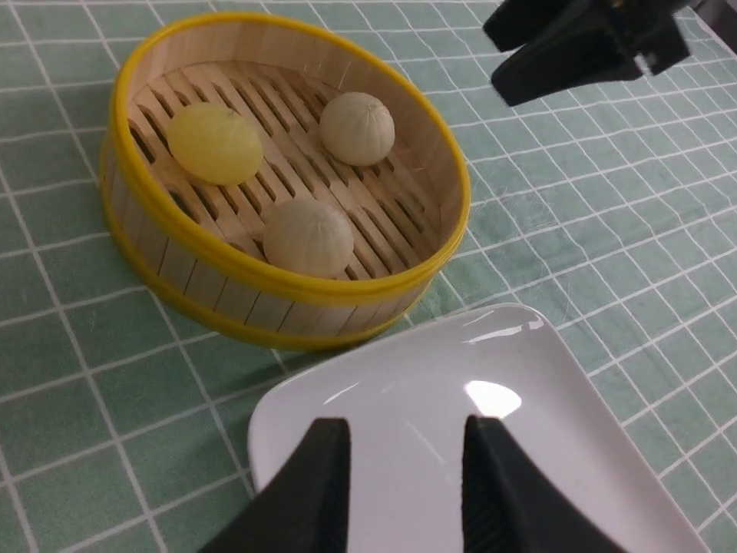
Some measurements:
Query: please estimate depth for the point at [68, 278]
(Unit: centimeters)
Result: about 38.6cm
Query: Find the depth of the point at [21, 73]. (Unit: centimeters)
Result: about 45.5cm
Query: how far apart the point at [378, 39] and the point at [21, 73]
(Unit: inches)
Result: about 12.0in
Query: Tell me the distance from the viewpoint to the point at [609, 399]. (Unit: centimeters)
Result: about 49.0cm
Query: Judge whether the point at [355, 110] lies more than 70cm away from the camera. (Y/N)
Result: N
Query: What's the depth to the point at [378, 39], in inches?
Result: about 25.0in
